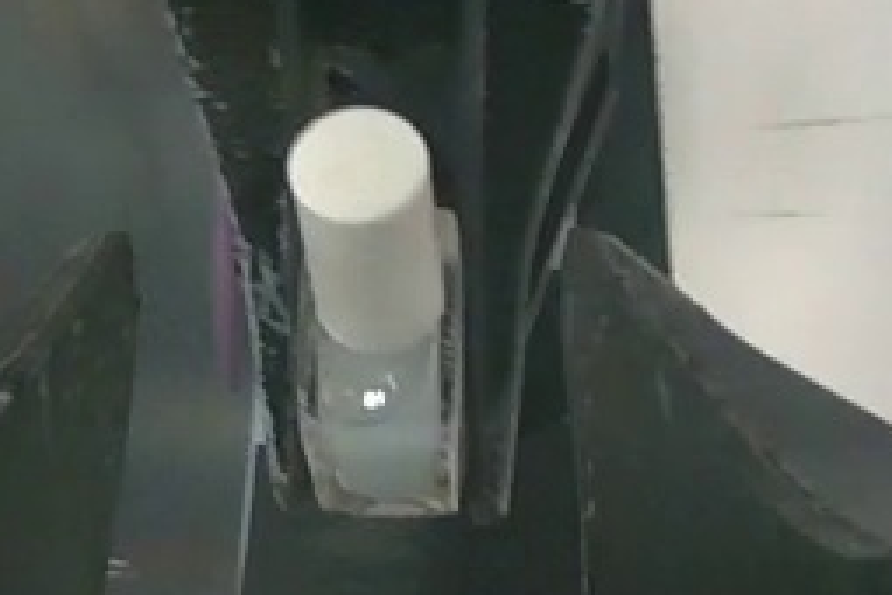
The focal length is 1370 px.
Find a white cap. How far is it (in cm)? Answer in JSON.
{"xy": [362, 169], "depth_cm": 15.0}
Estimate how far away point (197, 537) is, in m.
0.518
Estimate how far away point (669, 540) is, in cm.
9.5
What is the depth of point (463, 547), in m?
0.495
